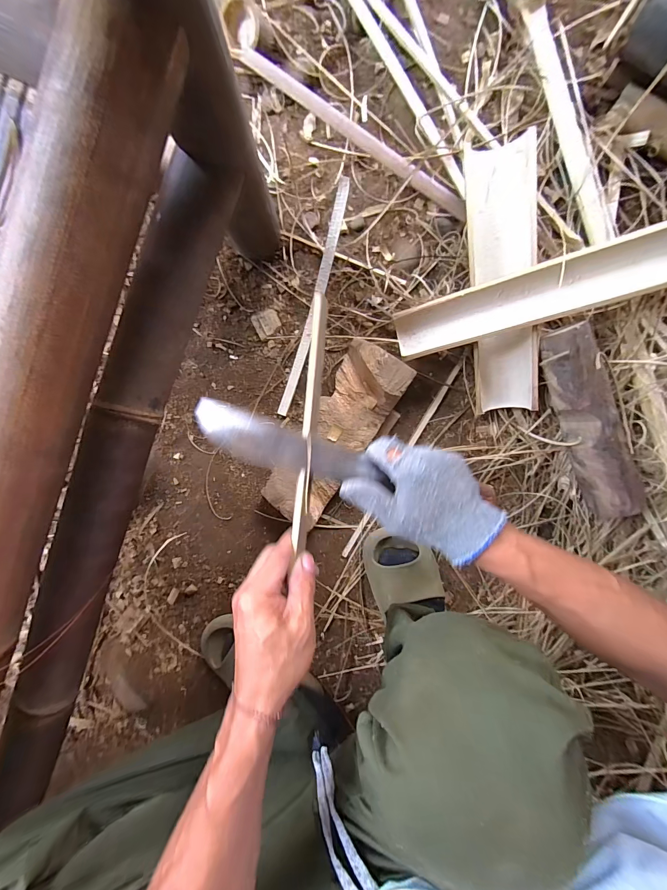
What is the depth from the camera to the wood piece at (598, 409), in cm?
45.5
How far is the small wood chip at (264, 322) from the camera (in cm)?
54.4
